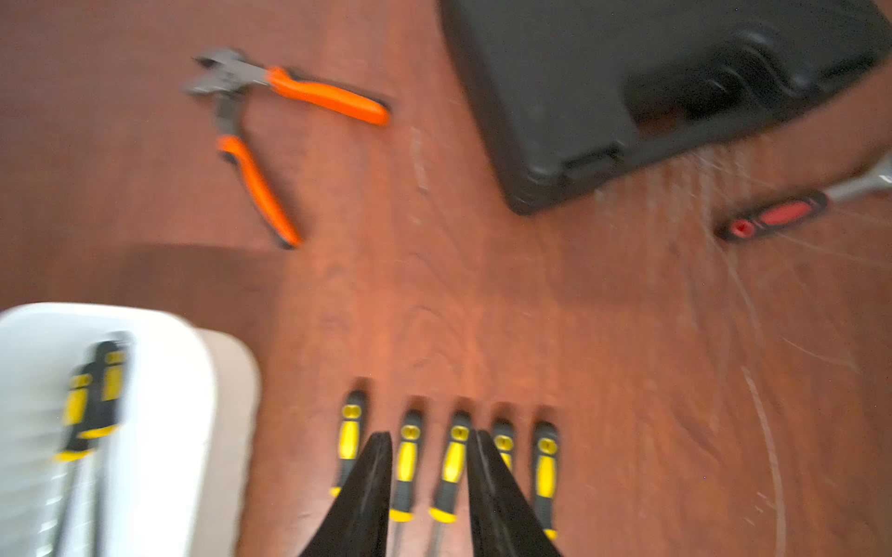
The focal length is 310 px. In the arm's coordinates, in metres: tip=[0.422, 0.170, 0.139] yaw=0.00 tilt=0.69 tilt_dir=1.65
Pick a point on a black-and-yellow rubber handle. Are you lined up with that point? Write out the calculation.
Black-and-yellow rubber handle: at (460, 424)
Going straight down, the gripper lands at: (447, 397)
Gap right in the image ≈ 0.009 m
Gap up in the image ≈ -0.014 m
Image right, in the arm's axes = (cos(yaw), sin(yaw)) = (cos(0.00), sin(0.00)) = (1.000, 0.000)
Image up, in the arm's axes = (-sin(yaw), cos(yaw)) = (0.000, 1.000)
Move = gap right × image right + gap up × image up = 0.009 × (1.000, 0.000) + (-0.014) × (0.000, 1.000) = (0.009, -0.014) m
New position = tip + move = (0.422, 0.170) + (0.009, -0.014) = (0.431, 0.156) m
Length of the move = √(0.009² + (-0.014)²) = 0.017 m
Lined up (within 0.02 m)? 0.017 < 0.02, so yes
